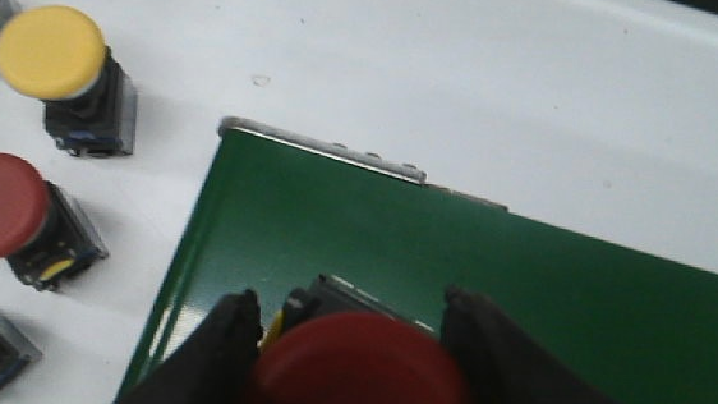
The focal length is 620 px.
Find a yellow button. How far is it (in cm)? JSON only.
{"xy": [50, 49], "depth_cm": 23.1}
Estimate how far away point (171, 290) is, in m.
0.22
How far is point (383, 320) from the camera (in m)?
0.10
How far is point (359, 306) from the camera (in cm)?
14.2
